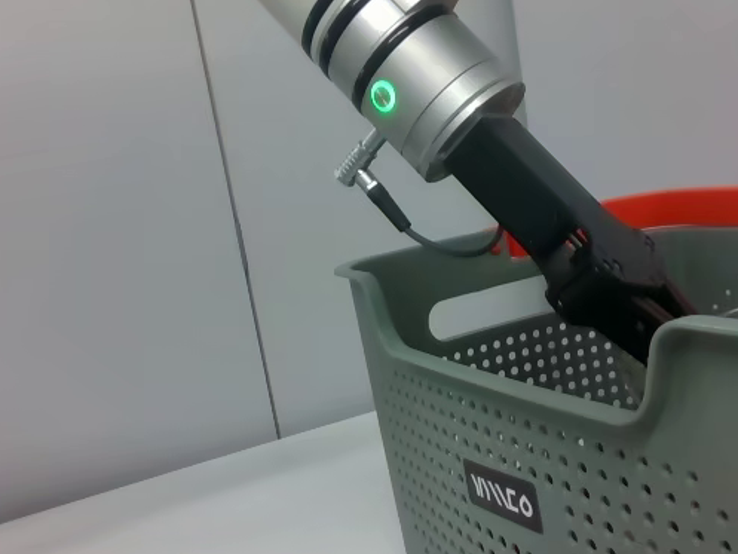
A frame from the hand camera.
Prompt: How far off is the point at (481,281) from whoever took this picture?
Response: 58.5 cm

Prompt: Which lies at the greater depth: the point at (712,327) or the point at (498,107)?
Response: the point at (498,107)

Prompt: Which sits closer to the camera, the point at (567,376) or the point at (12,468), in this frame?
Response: the point at (567,376)

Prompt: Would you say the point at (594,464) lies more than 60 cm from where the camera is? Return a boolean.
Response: false

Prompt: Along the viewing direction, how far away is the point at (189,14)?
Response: 81.8 cm

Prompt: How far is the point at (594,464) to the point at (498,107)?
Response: 18.4 cm

